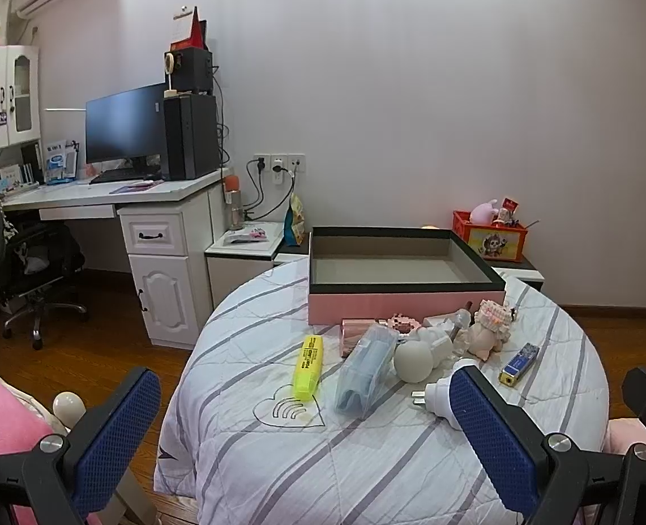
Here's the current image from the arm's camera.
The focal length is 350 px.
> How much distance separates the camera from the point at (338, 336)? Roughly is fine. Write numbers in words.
forty-three centimetres
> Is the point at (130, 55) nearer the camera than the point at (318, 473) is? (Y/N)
N
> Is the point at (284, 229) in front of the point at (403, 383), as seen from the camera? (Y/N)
N
